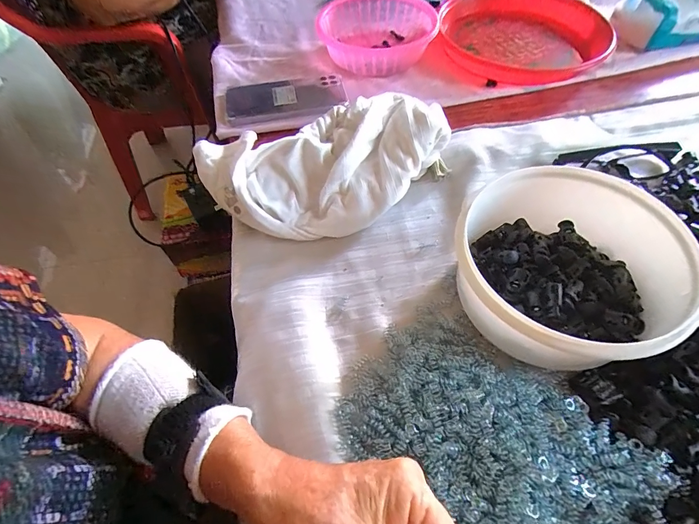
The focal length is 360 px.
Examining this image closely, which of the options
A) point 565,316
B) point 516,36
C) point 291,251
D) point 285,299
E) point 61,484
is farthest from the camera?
point 516,36

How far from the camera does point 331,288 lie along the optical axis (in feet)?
1.137

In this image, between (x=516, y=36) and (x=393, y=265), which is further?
(x=516, y=36)

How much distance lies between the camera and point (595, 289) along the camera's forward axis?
27.7cm

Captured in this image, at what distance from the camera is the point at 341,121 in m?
0.420

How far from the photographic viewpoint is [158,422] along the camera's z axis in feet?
0.750

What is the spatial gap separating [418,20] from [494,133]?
1.056 feet

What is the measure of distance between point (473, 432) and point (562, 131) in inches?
14.83

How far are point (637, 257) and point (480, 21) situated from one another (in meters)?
0.519

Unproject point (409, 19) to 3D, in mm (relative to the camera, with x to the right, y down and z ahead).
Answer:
(102, -414, 619)

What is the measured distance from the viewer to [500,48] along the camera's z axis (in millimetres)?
558

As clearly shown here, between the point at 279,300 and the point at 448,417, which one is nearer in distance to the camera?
the point at 448,417

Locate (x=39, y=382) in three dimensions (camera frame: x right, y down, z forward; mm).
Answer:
(-188, 73, 220)

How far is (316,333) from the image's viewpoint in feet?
1.043

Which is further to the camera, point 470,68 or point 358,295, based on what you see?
point 470,68

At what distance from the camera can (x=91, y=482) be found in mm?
215

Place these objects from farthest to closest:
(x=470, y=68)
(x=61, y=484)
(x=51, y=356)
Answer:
(x=470, y=68) > (x=51, y=356) > (x=61, y=484)

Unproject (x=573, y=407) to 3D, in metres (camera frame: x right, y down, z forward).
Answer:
(0.163, 0.106, 0.264)

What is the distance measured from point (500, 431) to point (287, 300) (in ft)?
0.648

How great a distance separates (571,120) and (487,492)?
0.440 m

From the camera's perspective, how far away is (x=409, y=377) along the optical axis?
0.284 m

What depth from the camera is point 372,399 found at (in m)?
0.282

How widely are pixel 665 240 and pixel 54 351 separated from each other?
1.502 ft
